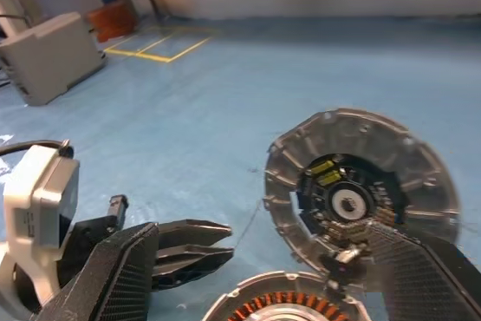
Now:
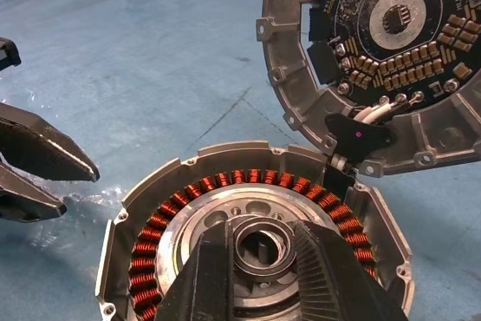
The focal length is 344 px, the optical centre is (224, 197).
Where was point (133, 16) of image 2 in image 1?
[155, 134]
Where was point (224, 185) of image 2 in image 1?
[260, 307]
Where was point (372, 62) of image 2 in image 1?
[340, 225]
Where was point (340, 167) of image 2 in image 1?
[334, 287]
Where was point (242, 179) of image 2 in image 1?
[271, 300]
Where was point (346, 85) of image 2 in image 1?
[327, 237]
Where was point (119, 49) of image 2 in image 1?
[151, 172]
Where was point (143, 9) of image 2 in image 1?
[162, 126]
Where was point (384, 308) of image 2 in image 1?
on the gripper
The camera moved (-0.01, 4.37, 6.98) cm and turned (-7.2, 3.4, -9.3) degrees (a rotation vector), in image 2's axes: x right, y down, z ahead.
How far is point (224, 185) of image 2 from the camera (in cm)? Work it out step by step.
Same point in image 1: (260, 307)
Lens distortion: small
Without the rotation = (260, 307) rotated by (7.2, -3.4, 9.3) degrees = (225, 263)
Parallax in y = 263 - 185 = 78 px
Pixels from centre = 263 - 197 = 66 px
Depth = (focal length × move down - pixels from centre × move ahead) / parallax = (344 × 4.37 - 66 × 6.98) / 78 = (1503.28 - 460.68) / 78 = 1042.6 / 78 = 13.4 cm
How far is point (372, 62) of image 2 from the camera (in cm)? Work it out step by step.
Same point in image 1: (340, 225)
Lens distortion: small
Without the rotation = (340, 225) rotated by (7.2, -3.4, 9.3) degrees = (315, 198)
Parallax in y = 198 - 62 = 136 px
Pixels from centre = 198 - 197 = 1 px
Depth = (focal length × move down - pixels from centre × move ahead) / parallax = (344 × 4.37 - 1 × 6.98) / 136 = (1503.28 - 6.98) / 136 = 1496.3 / 136 = 11.0 cm
